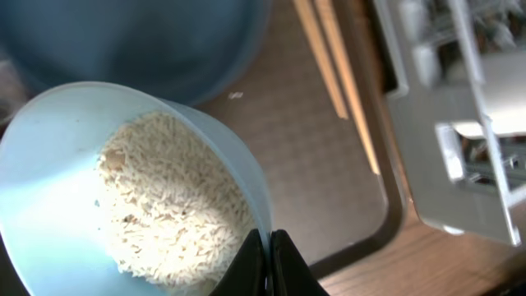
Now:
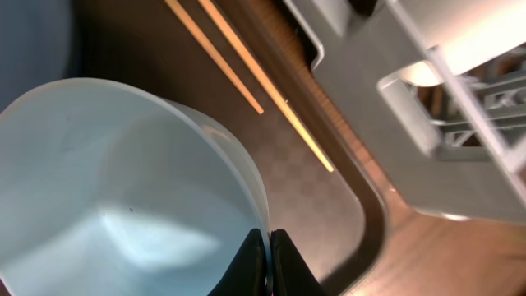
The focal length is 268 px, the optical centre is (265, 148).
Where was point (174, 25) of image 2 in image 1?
[302, 34]
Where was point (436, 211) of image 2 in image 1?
[440, 223]
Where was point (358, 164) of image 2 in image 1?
[396, 173]
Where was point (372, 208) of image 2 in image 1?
[395, 208]
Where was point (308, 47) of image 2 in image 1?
[388, 79]
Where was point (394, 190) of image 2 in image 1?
[411, 201]
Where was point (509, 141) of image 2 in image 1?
[511, 188]
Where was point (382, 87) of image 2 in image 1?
[439, 128]
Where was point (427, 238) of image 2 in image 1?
[423, 242]
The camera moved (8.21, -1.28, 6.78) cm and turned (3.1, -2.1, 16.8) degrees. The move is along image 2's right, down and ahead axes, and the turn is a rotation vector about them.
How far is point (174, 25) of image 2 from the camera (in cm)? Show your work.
Same point in image 1: (302, 34)
Lens distortion: small
With the camera's turn undone = (302, 34) rotated by (-3.1, 2.1, -16.8) degrees = (279, 43)
Parallax in x = 279 - 174 = 105 px
Pixels from centre = 279 - 265 = 14 px
Depth = (focal length · move right - pixels from centre · move ahead) / parallax = (268 · 8.21 - 14 · 6.78) / 105 = (2200.28 - 94.92) / 105 = 2105.36 / 105 = 20.1 cm
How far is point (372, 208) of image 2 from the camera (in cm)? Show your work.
Same point in image 1: (395, 208)
Lens distortion: small
With the camera's turn undone = (395, 208) rotated by (-3.1, 2.1, -16.8) degrees = (423, 182)
Parallax in x = 423 - 372 = 51 px
Pixels from centre = 423 - 265 = 158 px
Depth = (focal length · move right - pixels from centre · move ahead) / parallax = (268 · 8.21 - 158 · 6.78) / 51 = (2200.28 - 1071.24) / 51 = 1129.04 / 51 = 22.1 cm
